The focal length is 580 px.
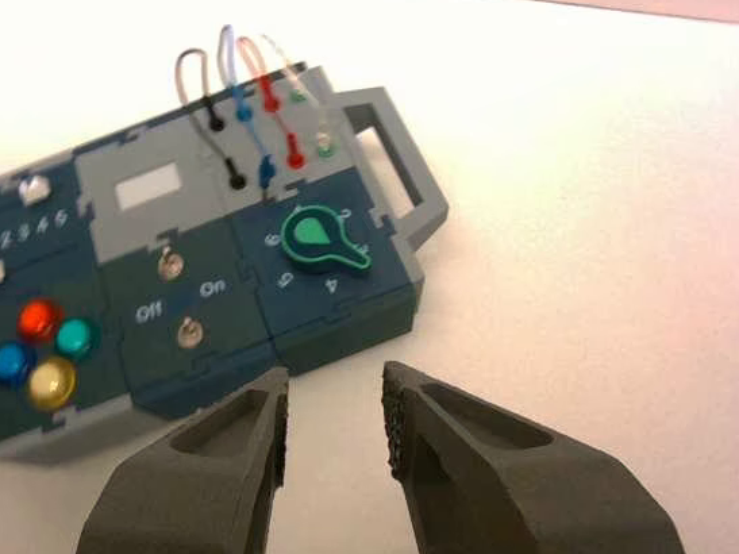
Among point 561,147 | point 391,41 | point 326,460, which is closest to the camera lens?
point 326,460

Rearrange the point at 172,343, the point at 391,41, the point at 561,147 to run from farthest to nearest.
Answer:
1. the point at 391,41
2. the point at 561,147
3. the point at 172,343

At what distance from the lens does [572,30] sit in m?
0.576

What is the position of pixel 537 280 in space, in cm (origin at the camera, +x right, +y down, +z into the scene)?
(13.3, 0.3, 47.9)

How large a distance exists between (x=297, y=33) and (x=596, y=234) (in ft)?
1.147

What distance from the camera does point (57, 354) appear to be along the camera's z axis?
0.370 m

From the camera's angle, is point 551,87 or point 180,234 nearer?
point 180,234

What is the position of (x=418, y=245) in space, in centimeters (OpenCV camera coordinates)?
(3.4, -2.3, 42.6)

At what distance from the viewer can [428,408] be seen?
108mm

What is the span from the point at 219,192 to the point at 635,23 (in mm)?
435

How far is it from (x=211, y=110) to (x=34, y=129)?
0.816 ft

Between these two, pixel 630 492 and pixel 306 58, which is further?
pixel 306 58

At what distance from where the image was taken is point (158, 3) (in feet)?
2.003

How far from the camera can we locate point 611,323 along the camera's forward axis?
1.524 feet

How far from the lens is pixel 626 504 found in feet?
0.254

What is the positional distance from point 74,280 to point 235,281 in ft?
0.391

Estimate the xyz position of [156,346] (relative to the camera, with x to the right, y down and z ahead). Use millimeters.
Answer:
(-144, 47, 373)

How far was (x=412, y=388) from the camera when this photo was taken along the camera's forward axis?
11.9 centimetres

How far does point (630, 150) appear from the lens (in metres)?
0.523

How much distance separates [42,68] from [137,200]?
0.965ft

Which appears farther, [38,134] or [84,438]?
[38,134]

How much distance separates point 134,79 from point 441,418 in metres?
0.581

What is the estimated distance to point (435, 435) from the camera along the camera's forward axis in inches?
4.09
